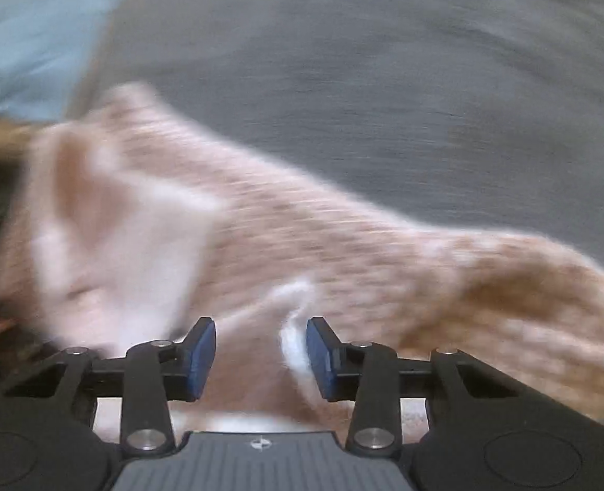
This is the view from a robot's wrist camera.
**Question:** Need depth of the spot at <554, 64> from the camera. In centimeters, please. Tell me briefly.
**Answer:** The range from the camera to the spot at <554, 64> is 18.7 cm.

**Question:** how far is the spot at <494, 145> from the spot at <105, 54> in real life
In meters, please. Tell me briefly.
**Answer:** The spot at <105, 54> and the spot at <494, 145> sit about 0.478 m from each other.

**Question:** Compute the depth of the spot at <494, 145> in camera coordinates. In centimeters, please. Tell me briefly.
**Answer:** The spot at <494, 145> is at a depth of 20.1 cm.

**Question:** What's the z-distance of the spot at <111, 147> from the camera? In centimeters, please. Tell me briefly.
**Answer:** The spot at <111, 147> appears at a camera distance of 28.1 cm.

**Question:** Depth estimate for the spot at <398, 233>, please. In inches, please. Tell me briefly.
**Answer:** Along the camera's viewing axis, the spot at <398, 233> is 6.9 in out.

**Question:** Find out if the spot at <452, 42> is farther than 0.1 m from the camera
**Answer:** Yes.

